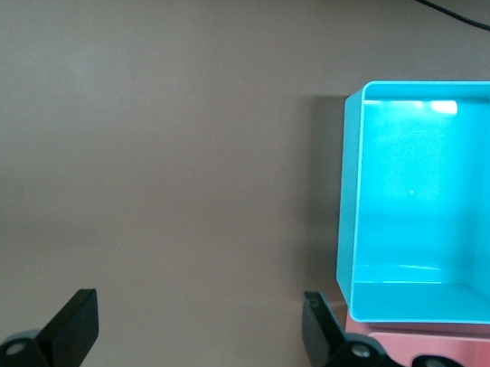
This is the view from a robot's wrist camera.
How far does the blue bin seen at (350, 199) sit to either side of the jaws in centimetres? Answer in JSON. Count left as positive.
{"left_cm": -18.6}
What is the projected distance from the fingertips to the blue bin seen at (350, 199) along the approach direction in centimetres? Answer in JSON.
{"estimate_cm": 32.1}
